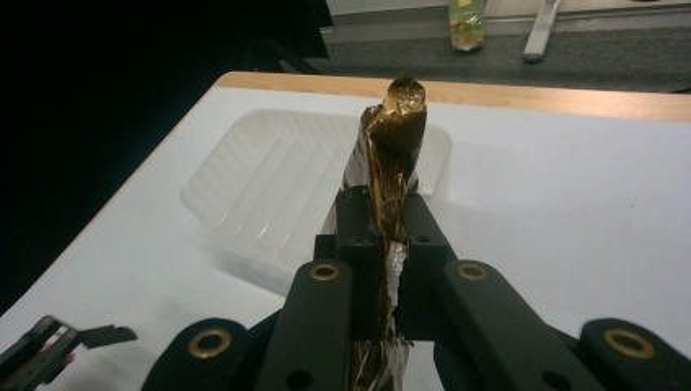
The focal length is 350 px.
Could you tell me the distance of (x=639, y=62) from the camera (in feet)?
4.00

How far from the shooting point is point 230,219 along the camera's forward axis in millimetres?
343

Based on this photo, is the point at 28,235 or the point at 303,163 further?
the point at 28,235

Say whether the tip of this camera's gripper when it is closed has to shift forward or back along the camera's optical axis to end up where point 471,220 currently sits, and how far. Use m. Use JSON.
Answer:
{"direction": "forward", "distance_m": 0.221}

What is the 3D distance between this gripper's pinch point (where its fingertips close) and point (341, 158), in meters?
0.25

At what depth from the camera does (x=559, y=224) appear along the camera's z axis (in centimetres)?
30.7

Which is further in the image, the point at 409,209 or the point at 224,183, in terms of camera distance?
the point at 224,183

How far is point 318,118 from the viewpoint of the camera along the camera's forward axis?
35.3 cm

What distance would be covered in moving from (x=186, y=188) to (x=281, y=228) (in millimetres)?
105

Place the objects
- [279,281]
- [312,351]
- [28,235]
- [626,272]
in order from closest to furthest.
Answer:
[312,351]
[626,272]
[279,281]
[28,235]

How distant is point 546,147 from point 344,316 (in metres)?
0.37

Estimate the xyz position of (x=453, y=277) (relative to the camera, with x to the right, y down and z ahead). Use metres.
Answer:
(0.022, 0.017, 0.072)

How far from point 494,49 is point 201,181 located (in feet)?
4.91

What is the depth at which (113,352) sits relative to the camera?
0.37m

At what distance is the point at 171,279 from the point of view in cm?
40.2

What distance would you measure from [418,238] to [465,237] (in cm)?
26.2

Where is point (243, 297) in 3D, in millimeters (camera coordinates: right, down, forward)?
(-103, 103, 361)

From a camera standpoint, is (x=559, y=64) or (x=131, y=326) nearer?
(x=131, y=326)

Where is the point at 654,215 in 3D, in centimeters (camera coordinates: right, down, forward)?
(25.5, 1.6, 28.8)

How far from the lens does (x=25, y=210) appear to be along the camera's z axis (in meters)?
0.60

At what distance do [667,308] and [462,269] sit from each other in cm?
27.7

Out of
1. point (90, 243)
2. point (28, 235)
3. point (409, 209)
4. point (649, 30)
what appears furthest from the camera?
point (649, 30)

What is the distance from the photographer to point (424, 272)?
80 millimetres

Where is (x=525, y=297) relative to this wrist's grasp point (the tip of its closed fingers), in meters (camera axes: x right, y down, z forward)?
(0.136, 0.072, 0.168)

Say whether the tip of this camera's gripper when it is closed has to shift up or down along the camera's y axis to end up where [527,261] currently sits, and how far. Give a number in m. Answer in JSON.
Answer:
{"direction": "down", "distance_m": 0.047}

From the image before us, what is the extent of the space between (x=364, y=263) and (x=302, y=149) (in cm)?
31.3

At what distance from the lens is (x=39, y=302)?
44.2 centimetres
